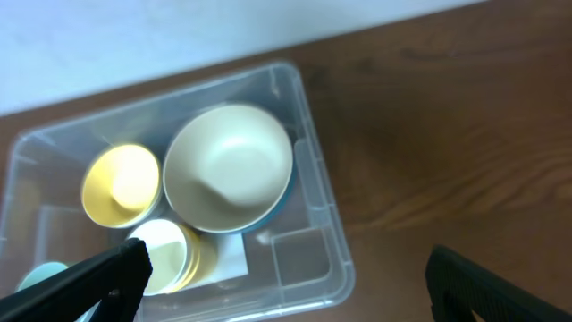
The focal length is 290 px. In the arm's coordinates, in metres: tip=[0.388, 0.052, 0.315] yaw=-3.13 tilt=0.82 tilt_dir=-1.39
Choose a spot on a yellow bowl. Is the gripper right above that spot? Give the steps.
Yellow bowl: pixel (121, 180)
Where the gripper would land: (326, 272)
Error right in the image ≈ -0.292 m
Error up in the image ≈ 0.126 m
Image right, in the arm's axes = (cos(yaw), sin(yaw)) = (cos(-3.13), sin(-3.13)) = (-1.000, -0.012)
Image up, in the arm's axes = (-sin(yaw), cos(yaw)) = (0.012, -1.000)
Move = error right * image right + error up * image up = -0.292 * (-1.000, -0.012) + 0.126 * (0.012, -1.000) = (0.294, -0.122) m
Target = tip + move = (0.388, 0.052) + (0.294, -0.122) = (0.682, -0.070) m
Length of the move = sqrt(0.294^2 + (-0.122)^2) = 0.318 m
Lined up (within 0.02 m)? 0.318 >= 0.02, so no
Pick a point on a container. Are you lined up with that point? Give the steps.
Container: pixel (298, 280)
Where the gripper would land: (326, 272)
Error right in the image ≈ -0.037 m
Error up in the image ≈ -0.010 m
Image right, in the arm's axes = (cos(yaw), sin(yaw)) = (cos(-3.13), sin(-3.13)) = (-1.000, -0.012)
Image up, in the arm's axes = (-sin(yaw), cos(yaw)) = (0.012, -1.000)
Move = error right * image right + error up * image up = -0.037 * (-1.000, -0.012) + (-0.010) * (0.012, -1.000) = (0.037, 0.010) m
Target = tip + move = (0.388, 0.052) + (0.037, 0.010) = (0.425, 0.062) m
Length of the move = sqrt(0.037^2 + 0.010^2) = 0.038 m
Lined up (within 0.02 m)? 0.038 >= 0.02, so no
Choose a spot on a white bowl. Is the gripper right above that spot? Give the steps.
White bowl: pixel (229, 159)
Where the gripper would land: (326, 272)
Error right in the image ≈ -0.124 m
Error up in the image ≈ 0.147 m
Image right, in the arm's axes = (cos(yaw), sin(yaw)) = (cos(-3.13), sin(-3.13)) = (-1.000, -0.012)
Image up, in the arm's axes = (-sin(yaw), cos(yaw)) = (0.012, -1.000)
Move = error right * image right + error up * image up = -0.124 * (-1.000, -0.012) + 0.147 * (0.012, -1.000) = (0.126, -0.146) m
Target = tip + move = (0.388, 0.052) + (0.126, -0.146) = (0.514, -0.094) m
Length of the move = sqrt(0.126^2 + (-0.146)^2) = 0.193 m
Lined up (within 0.02 m)? 0.193 >= 0.02, so no
